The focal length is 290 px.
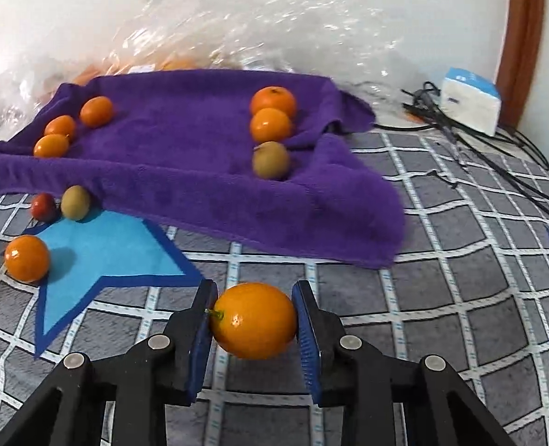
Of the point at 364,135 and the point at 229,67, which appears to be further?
the point at 229,67

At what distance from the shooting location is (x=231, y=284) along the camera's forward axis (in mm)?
149

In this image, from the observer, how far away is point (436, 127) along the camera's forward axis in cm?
29.2

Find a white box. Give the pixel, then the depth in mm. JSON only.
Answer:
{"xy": [471, 100], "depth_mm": 282}

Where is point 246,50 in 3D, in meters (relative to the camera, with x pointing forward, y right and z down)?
(0.324, -0.033, -0.225)

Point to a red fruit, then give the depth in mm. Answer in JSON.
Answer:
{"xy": [43, 206], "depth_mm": 164}

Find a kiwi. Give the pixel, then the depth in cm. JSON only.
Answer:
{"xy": [270, 160], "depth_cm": 18.7}

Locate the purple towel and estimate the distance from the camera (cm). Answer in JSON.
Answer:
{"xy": [175, 174], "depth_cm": 15.5}

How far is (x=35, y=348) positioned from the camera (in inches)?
4.12

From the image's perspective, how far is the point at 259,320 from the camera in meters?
0.094

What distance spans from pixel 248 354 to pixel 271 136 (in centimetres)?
17.1

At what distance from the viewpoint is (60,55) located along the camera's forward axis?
1.274ft

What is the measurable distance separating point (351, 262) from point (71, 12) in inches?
24.62

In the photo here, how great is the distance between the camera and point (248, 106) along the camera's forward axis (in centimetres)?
29.1

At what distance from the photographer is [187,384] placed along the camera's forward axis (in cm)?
6.2

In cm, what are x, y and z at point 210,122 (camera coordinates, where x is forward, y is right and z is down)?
(26.6, -6.3, -10.0)

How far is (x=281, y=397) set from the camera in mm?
107

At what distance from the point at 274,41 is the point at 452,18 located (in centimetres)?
33.0

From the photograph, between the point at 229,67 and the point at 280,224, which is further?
the point at 229,67

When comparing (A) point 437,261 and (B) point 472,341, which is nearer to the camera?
(B) point 472,341

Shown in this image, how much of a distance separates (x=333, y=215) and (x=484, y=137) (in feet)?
1.020
